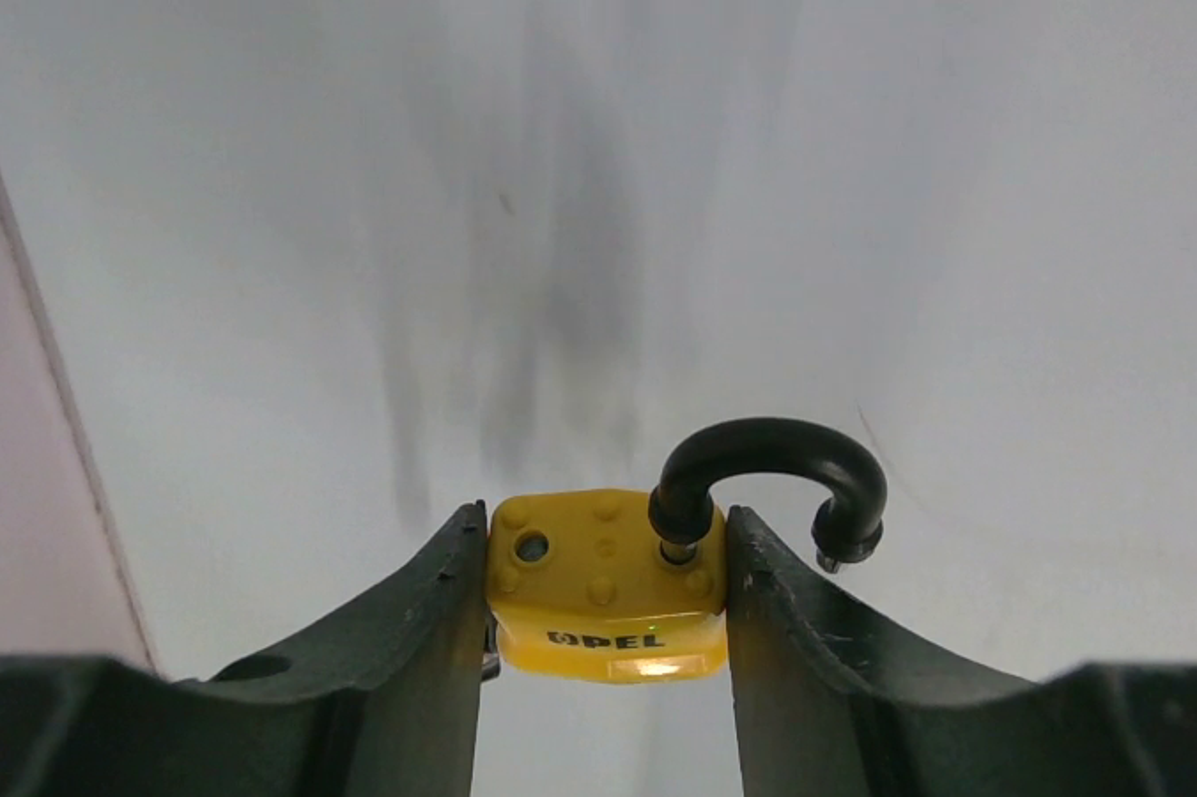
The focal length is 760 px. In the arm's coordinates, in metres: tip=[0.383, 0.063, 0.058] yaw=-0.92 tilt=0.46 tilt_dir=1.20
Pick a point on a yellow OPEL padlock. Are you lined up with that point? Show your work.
Yellow OPEL padlock: pixel (606, 611)
Where the gripper would land: (617, 523)
Error right in the picture ~ 0.003 m
Error up in the picture ~ -0.004 m
Picture right, in the arm's axes = (cos(yaw), sin(yaw)) = (cos(-0.92), sin(-0.92)) = (0.606, -0.796)
Picture up, in the arm's axes = (-sin(yaw), cos(yaw)) = (0.796, 0.606)
Move = error right * picture right + error up * picture up = 0.003 * (0.606, -0.796) + (-0.004) * (0.796, 0.606) = (-0.001, -0.005) m
Target = tip + move = (0.383, 0.063) + (-0.001, -0.005) = (0.382, 0.058) m
Distance to move = sqrt((-0.001)**2 + (-0.005)**2) = 0.005 m
Lined up (within 0.02 m)? 0.005 < 0.02, so yes
